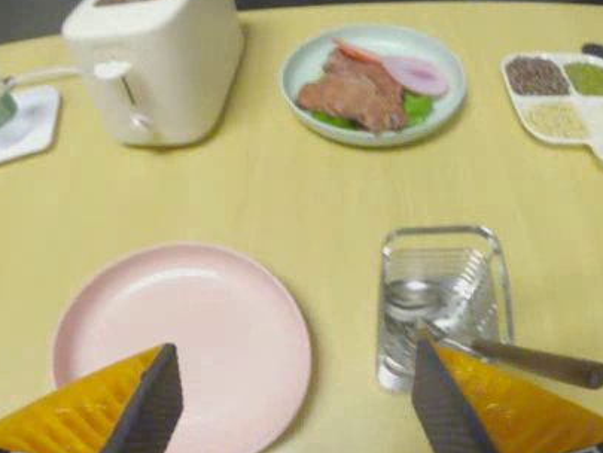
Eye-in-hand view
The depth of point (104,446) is 8.9 centimetres.
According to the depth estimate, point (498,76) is 54.5 centimetres from the camera.
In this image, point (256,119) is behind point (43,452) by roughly 45.4 centimetres.
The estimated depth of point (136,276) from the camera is 40.3 centimetres.
